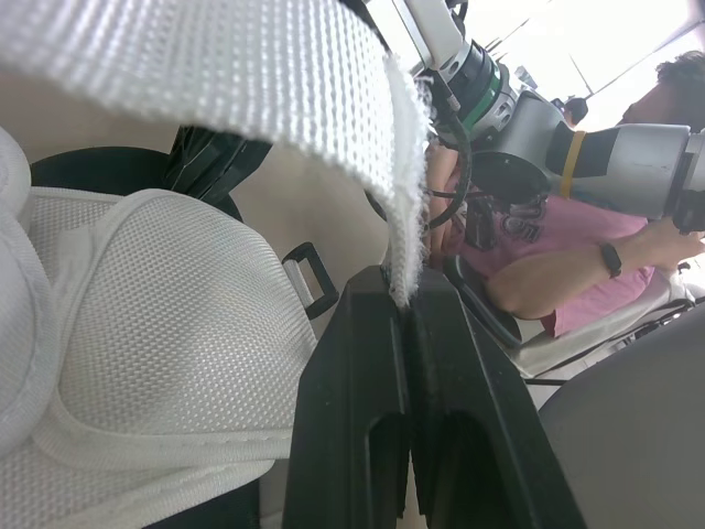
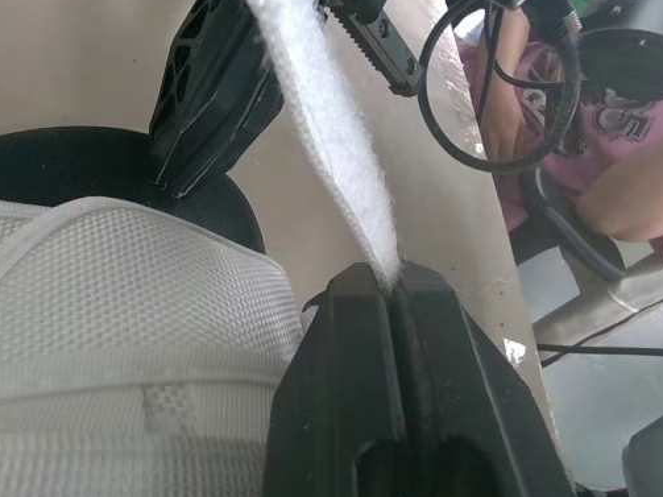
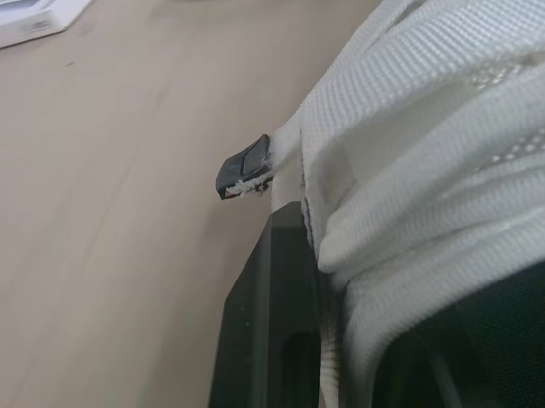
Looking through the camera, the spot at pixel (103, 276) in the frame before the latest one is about 10.0 cm away.
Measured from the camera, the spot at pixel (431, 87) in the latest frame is 5.6 cm away.
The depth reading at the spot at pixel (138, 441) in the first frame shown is 10.0 cm.
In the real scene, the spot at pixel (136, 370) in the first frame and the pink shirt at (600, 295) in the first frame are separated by 87.8 cm, point to point.
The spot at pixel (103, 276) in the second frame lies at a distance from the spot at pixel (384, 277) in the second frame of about 5.6 cm.
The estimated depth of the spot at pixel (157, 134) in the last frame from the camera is 22.9 cm.
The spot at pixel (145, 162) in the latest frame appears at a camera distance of 21.5 cm.
